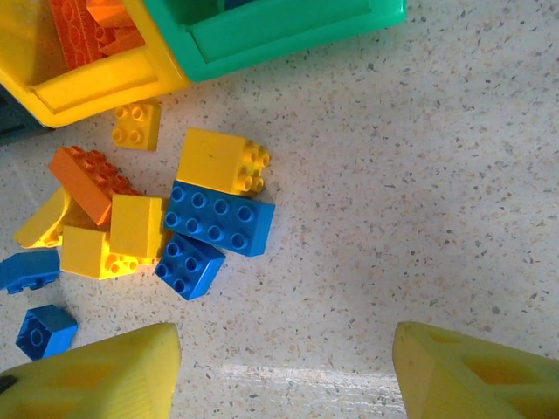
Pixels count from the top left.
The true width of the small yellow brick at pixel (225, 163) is three centimetres.
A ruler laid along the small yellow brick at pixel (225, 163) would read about five centimetres.
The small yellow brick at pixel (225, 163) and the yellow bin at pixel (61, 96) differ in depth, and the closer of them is the small yellow brick.
